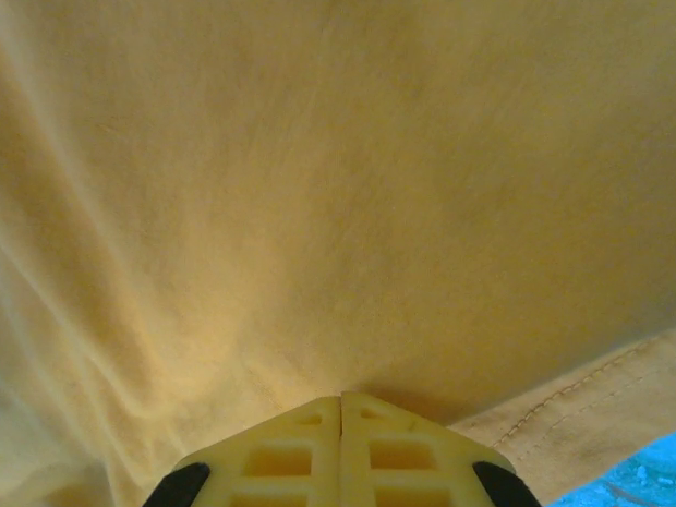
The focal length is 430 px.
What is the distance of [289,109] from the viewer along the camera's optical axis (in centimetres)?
8.6

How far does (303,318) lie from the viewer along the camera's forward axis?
104 mm

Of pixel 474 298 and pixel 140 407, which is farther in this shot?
pixel 140 407

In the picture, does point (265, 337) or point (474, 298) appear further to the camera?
point (265, 337)

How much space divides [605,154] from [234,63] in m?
0.071

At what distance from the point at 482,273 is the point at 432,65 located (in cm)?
4.2

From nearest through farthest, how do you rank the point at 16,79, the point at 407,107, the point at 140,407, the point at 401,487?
1. the point at 401,487
2. the point at 407,107
3. the point at 16,79
4. the point at 140,407

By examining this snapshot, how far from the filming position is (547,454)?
100 mm

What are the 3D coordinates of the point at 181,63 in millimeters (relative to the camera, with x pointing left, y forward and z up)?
(33, 89, 40)

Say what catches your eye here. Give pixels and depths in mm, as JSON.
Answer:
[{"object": "cloth", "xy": [312, 158], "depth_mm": 88}, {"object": "stitched hem", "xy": [575, 403], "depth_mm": 95}]

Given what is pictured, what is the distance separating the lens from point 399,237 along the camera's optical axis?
0.295 ft

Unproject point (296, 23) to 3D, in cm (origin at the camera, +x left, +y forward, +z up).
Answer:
(0.8, 7.8, 4.2)

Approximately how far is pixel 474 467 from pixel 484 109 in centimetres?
5.8

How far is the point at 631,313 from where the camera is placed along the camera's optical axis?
0.084 meters

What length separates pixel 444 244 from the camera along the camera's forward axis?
88 mm

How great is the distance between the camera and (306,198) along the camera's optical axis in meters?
0.092

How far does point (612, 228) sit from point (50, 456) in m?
0.218

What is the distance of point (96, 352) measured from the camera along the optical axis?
0.442 ft
